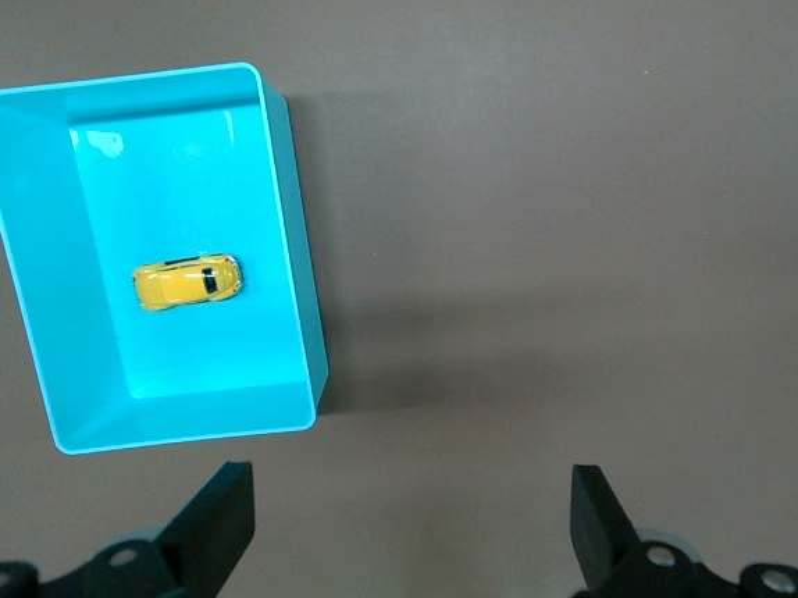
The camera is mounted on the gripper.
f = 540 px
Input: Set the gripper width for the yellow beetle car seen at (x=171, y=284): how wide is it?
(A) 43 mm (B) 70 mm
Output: (A)
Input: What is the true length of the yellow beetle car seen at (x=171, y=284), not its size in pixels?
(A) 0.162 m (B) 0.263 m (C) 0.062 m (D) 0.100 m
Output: (D)
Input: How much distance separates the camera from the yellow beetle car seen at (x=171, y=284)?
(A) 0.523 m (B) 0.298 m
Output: (A)
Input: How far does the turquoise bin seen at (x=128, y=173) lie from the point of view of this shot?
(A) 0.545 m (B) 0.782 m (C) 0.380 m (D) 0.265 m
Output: (A)
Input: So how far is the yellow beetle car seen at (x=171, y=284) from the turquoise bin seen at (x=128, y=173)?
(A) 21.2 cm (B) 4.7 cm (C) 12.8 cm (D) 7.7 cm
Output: (C)
